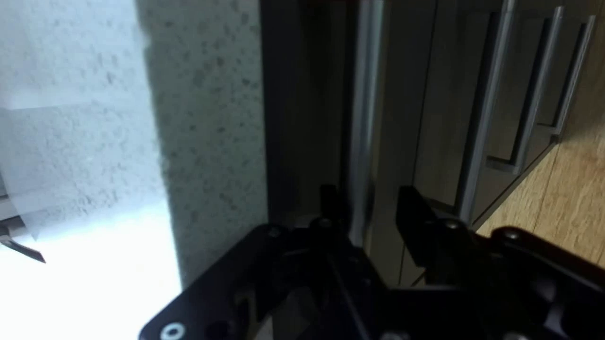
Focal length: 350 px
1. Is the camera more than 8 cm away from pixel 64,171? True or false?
True.
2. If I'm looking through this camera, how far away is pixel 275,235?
11.8 cm.
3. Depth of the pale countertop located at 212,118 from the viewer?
9.9 cm.
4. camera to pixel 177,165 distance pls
9.5 cm.
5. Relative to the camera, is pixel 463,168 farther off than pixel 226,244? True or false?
True.
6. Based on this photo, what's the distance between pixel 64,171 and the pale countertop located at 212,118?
13.9 cm.
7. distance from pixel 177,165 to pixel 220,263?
3.2 cm.
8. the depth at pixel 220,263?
10.3 cm.
